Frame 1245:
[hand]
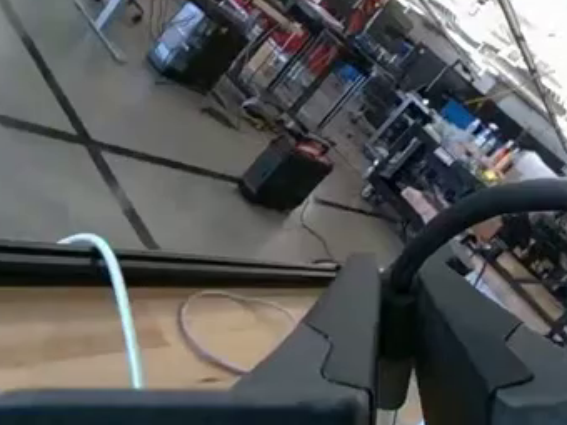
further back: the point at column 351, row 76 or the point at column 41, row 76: The point at column 351, row 76
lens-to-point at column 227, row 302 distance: 49 cm
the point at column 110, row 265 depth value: 37 cm
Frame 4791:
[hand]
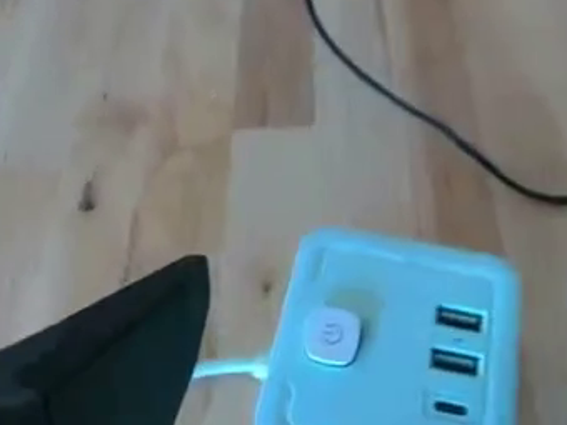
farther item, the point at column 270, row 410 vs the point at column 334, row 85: The point at column 334, row 85
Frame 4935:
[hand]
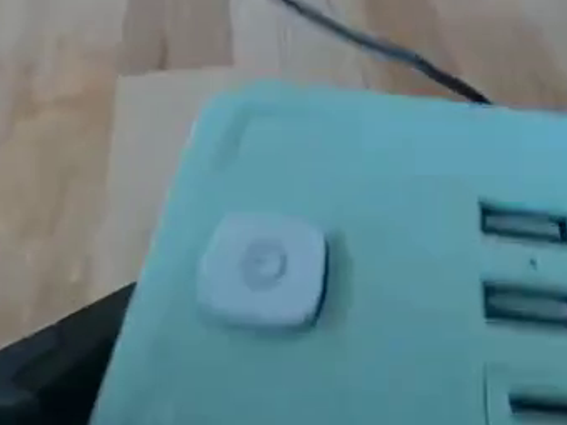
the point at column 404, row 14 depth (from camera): 22 cm
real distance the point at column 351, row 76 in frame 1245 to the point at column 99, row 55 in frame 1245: 203 cm
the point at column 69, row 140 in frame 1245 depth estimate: 224 cm
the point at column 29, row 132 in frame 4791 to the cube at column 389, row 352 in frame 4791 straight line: 24 cm
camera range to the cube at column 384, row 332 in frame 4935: 6 cm
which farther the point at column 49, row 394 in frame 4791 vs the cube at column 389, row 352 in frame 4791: The cube at column 389, row 352 in frame 4791
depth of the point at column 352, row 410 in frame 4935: 6 cm
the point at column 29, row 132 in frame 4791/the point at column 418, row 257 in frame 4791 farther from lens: The point at column 29, row 132 in frame 4791
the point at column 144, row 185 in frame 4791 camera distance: 28 cm
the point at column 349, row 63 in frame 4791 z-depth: 30 cm
